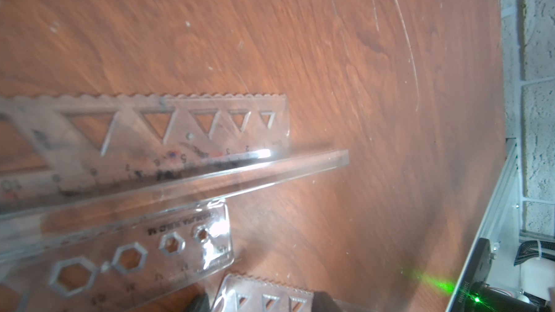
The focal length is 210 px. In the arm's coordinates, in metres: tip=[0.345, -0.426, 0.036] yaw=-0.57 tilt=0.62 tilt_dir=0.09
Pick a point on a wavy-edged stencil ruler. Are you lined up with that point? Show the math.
Wavy-edged stencil ruler: at (259, 311)
Going straight down, the gripper lands at: (250, 281)
Gap right in the picture ≈ 0.006 m
Gap up in the picture ≈ -0.019 m
Picture right, in the arm's axes = (cos(yaw), sin(yaw)) = (cos(-0.57), sin(-0.57)) = (0.842, -0.540)
Picture up, in the arm's axes = (-sin(yaw), cos(yaw)) = (0.540, 0.842)
Move = gap right × picture right + gap up × picture up = 0.006 × (0.842, -0.540) + (-0.019) × (0.540, 0.842) = (-0.005, -0.019) m
Goal = tip + move = (0.345, -0.426) + (-0.005, -0.019) = (0.340, -0.445) m
Distance to move = √((-0.005)² + (-0.019)²) = 0.01965 m
Lined up (within 0.02 m)? 0.01965 < 0.02, so yes
